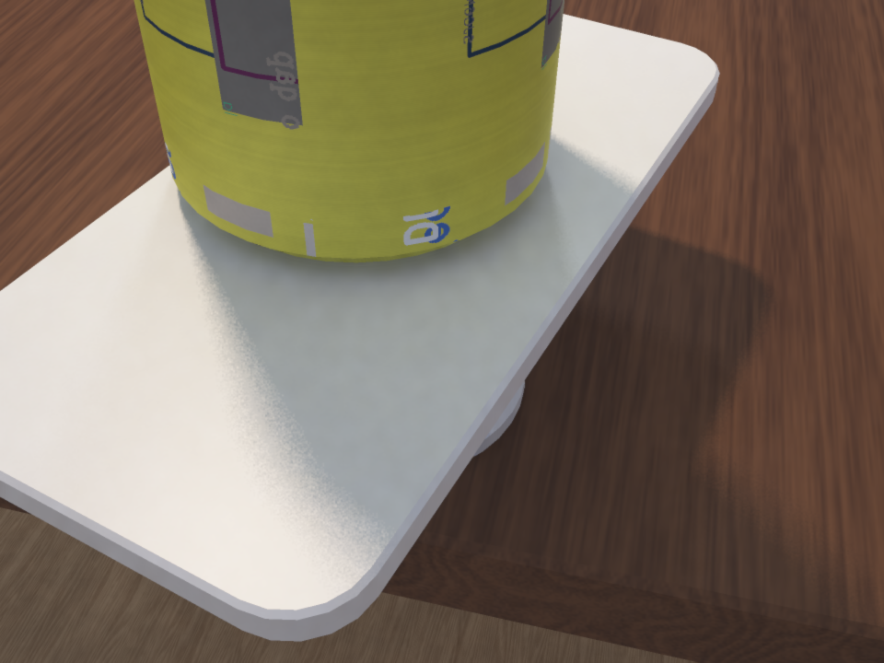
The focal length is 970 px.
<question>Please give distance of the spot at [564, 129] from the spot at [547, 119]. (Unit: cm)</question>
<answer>3.6 cm.</answer>
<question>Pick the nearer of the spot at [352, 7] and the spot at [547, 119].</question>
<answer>The spot at [352, 7].</answer>
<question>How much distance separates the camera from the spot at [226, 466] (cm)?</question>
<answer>15.6 cm.</answer>
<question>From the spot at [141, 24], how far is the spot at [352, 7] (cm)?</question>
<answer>5.0 cm.</answer>
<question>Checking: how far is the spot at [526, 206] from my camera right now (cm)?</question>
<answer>20.7 cm.</answer>
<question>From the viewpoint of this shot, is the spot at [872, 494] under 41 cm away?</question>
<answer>Yep.</answer>
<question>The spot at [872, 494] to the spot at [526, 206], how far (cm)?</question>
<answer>10.8 cm.</answer>
